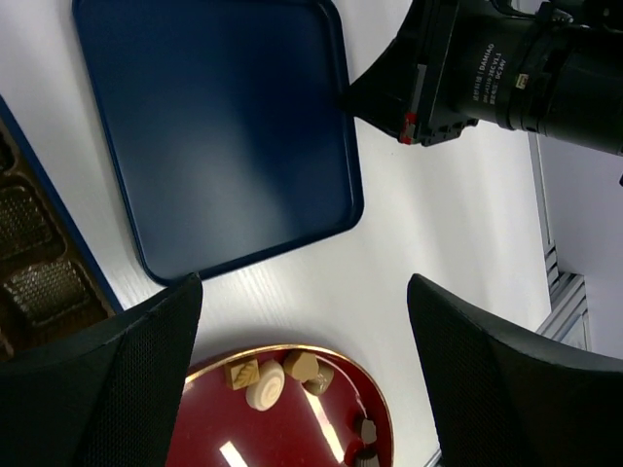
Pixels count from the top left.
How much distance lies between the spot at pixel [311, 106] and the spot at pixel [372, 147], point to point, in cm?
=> The straight-line distance between the spot at pixel [311, 106] and the spot at pixel [372, 147] is 7.3 centimetres.
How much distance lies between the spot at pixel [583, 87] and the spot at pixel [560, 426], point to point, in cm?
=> The straight-line distance between the spot at pixel [583, 87] and the spot at pixel [560, 426] is 17.5 centimetres.
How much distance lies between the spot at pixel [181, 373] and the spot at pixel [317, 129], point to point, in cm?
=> The straight-line distance between the spot at pixel [181, 373] and the spot at pixel [317, 129] is 23.3 centimetres.
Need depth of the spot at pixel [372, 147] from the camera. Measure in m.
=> Seen from the camera, the spot at pixel [372, 147] lies at a depth of 0.347 metres.
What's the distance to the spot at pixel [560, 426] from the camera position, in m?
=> In this image, the depth of the spot at pixel [560, 426] is roughly 0.062 metres.
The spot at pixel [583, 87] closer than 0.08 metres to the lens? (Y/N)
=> N
